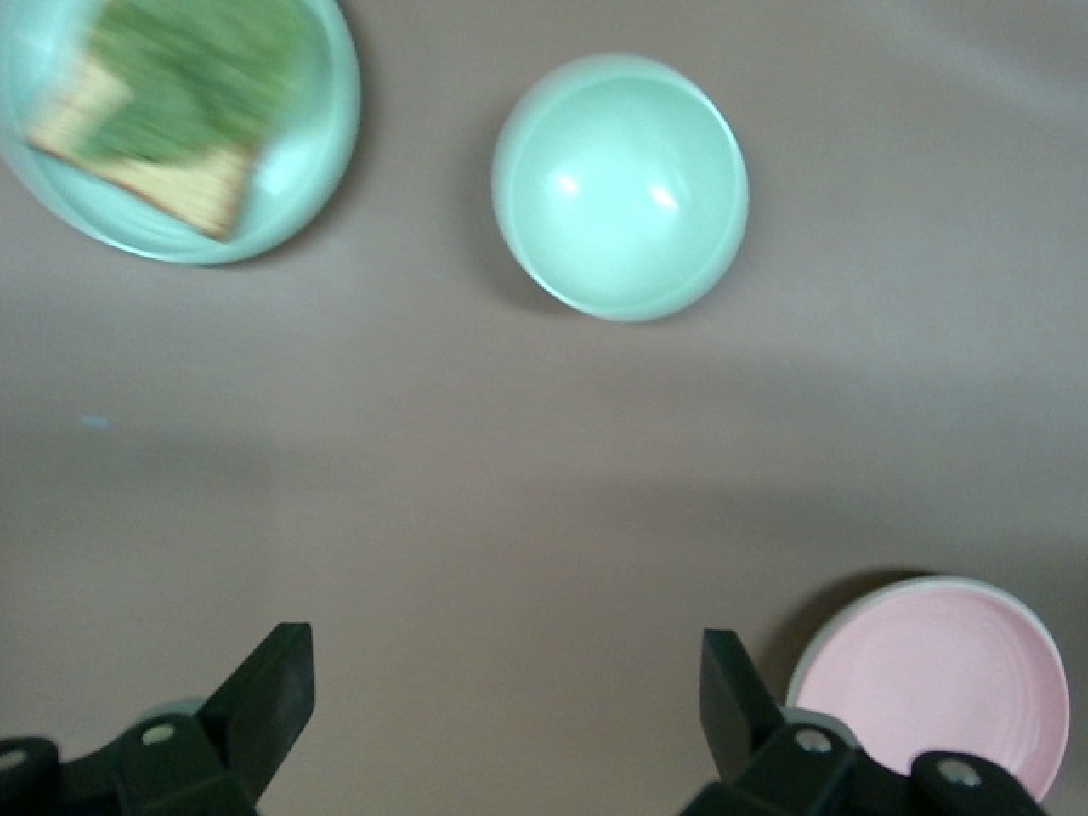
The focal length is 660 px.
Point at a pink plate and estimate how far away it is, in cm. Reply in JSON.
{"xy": [935, 680], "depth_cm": 45.8}
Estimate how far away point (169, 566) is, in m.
0.433
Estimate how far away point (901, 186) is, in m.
0.420
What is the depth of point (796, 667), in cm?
46.5
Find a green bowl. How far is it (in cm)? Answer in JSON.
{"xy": [621, 187], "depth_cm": 40.0}
